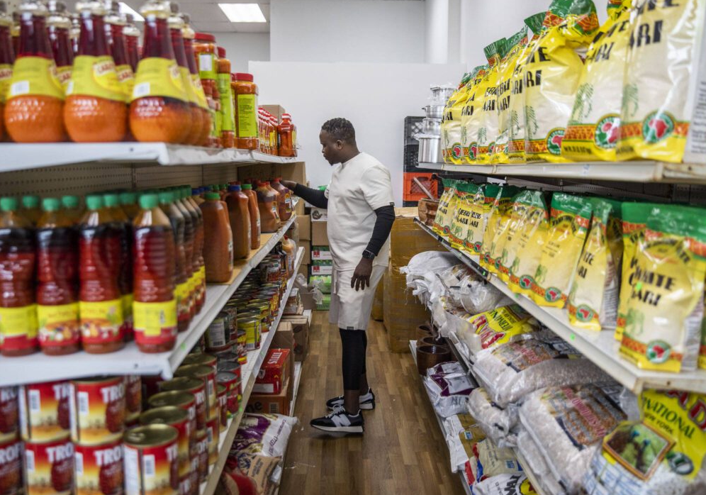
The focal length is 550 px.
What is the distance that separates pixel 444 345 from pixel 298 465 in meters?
1.49

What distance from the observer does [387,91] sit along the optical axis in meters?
6.85

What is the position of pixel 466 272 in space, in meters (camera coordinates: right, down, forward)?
(0.65, 0.14, 3.14)

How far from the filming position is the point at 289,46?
27.2 ft

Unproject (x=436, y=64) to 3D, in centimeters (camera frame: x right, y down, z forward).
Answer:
(103, -225, 674)

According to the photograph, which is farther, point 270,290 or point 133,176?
point 270,290

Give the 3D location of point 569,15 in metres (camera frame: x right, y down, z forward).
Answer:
(0.69, -0.74, 1.76)

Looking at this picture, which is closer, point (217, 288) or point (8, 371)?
point (8, 371)

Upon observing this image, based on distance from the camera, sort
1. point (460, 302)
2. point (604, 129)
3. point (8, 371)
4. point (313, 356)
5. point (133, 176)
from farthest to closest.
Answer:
point (313, 356) → point (460, 302) → point (133, 176) → point (604, 129) → point (8, 371)

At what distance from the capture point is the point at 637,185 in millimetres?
2086

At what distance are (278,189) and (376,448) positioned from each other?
1.82 meters

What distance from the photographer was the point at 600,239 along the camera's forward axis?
1.53 m

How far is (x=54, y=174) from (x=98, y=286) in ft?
2.18

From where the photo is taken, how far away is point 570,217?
1.73m

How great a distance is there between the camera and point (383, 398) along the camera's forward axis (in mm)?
3864

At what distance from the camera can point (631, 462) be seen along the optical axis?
4.37 ft

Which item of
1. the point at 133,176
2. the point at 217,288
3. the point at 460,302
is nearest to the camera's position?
the point at 217,288

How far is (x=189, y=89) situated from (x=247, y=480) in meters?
1.43

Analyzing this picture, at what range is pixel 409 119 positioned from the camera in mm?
6529

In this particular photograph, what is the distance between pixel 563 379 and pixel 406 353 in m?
2.94

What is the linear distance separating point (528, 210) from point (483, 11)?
382 centimetres

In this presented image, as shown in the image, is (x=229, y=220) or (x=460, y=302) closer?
(x=229, y=220)

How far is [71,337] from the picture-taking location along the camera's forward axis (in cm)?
116
